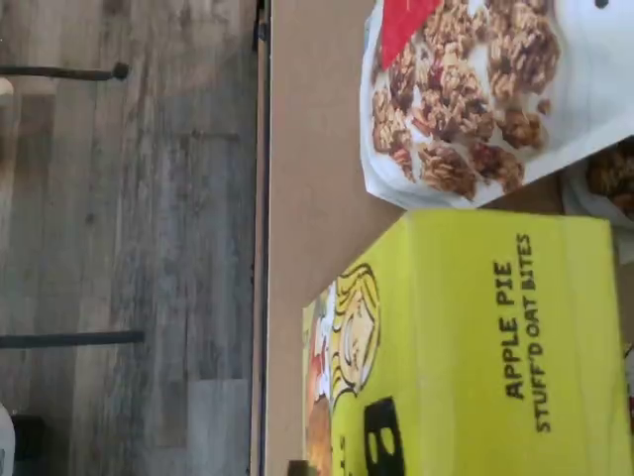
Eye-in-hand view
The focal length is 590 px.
tan shelf board pixel ... 312,197
